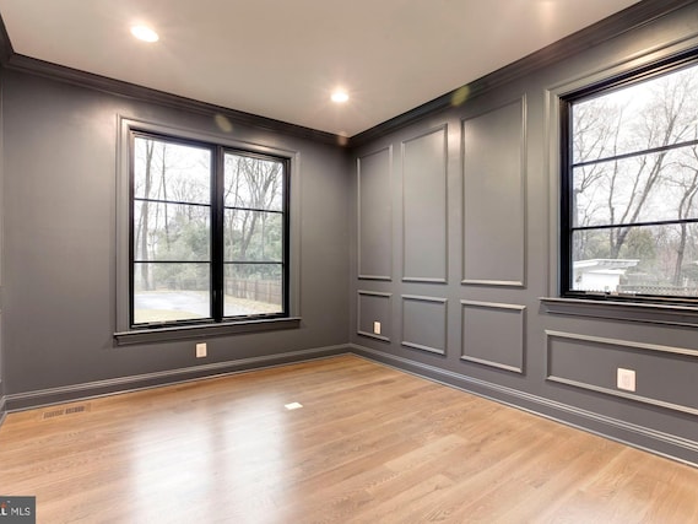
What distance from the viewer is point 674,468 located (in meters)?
2.15

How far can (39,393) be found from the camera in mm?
2887

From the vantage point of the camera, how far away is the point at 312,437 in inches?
96.9

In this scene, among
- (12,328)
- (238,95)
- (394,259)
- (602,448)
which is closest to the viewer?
(602,448)

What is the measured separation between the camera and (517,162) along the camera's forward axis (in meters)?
3.01

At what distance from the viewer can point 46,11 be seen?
2.31 metres

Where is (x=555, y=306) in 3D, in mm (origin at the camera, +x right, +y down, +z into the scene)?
(1465, 315, 2768)

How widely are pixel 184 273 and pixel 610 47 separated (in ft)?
12.2

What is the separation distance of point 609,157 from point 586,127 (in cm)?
28

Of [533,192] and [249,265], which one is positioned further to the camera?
[249,265]

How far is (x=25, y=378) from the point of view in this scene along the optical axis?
112 inches

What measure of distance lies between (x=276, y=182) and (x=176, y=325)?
1801 mm

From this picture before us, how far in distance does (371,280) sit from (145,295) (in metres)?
2.31

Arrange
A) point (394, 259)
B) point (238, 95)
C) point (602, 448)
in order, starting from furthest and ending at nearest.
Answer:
point (394, 259) → point (238, 95) → point (602, 448)

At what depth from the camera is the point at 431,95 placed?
348cm

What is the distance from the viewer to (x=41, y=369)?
9.52 ft

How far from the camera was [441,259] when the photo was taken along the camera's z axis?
3.63 m

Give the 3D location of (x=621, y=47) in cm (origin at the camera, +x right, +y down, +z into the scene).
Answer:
(171, -135, 245)

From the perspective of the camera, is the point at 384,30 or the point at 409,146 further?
the point at 409,146

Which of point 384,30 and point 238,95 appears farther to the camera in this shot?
point 238,95

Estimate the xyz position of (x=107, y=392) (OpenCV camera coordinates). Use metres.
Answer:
(-1.99, 1.07, 3.15)

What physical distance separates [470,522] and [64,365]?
10.1 feet

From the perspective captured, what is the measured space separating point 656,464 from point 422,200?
2575 millimetres
